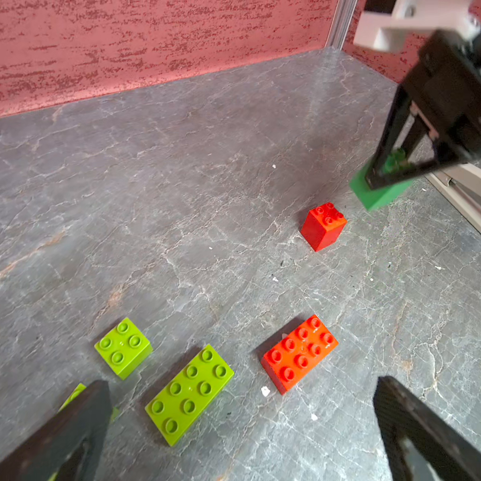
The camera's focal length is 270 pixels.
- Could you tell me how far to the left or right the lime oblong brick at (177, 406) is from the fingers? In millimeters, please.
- left 49 mm
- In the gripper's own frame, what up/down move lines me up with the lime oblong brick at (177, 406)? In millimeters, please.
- down 108 mm
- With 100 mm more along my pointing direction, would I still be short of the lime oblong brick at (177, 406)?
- no
